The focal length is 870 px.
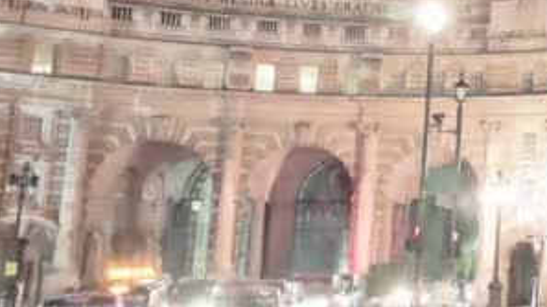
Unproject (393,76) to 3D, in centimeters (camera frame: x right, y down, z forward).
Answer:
(721, -466, 5214)

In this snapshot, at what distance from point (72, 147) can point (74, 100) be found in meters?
2.78

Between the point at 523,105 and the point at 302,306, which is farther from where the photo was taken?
the point at 523,105

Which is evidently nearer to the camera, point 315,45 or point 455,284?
point 455,284

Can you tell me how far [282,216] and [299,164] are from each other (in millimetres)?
3539

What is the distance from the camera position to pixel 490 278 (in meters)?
46.3

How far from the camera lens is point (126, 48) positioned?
5327 centimetres

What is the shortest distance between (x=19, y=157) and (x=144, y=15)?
10978 mm

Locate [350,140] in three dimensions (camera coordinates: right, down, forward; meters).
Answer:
(4.67, -0.78, 52.36)

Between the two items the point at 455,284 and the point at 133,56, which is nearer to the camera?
the point at 455,284

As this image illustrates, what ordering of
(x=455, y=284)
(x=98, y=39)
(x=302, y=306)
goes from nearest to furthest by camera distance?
1. (x=302, y=306)
2. (x=455, y=284)
3. (x=98, y=39)

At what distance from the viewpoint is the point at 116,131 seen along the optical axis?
174ft

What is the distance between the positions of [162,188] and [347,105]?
14523mm

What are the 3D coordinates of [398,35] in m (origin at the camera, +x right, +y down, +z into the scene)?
(7.52, -7.08, 52.03)

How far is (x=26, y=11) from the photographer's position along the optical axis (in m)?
52.0

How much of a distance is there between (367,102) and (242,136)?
7809 millimetres

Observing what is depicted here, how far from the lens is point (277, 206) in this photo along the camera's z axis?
2216 inches

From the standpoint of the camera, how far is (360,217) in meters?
50.9

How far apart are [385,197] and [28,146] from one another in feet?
68.3

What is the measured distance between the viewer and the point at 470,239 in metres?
51.5

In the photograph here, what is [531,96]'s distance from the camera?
4778cm

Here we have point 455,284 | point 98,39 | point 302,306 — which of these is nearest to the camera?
point 302,306

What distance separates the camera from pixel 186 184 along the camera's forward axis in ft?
198
